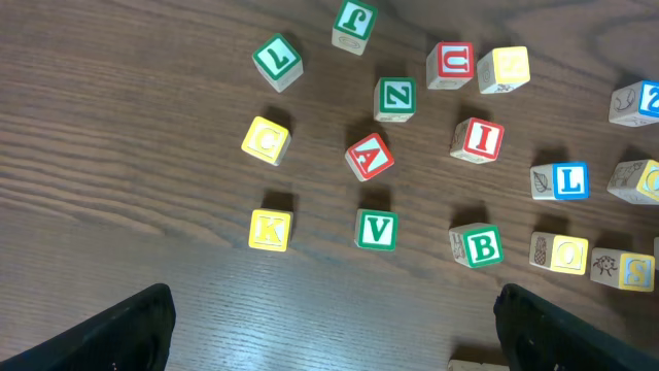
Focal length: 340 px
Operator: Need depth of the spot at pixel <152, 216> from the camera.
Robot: About 0.290 meters
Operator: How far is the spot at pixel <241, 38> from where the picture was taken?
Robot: About 0.299 meters
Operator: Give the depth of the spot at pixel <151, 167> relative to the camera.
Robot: About 0.292 meters
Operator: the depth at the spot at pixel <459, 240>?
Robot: About 0.279 meters
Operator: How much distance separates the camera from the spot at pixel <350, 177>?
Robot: About 0.298 meters
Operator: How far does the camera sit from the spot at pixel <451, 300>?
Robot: About 0.298 meters
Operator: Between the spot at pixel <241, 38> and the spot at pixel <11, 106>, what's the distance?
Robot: About 0.208 meters
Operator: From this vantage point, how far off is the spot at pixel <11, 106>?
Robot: About 0.289 meters
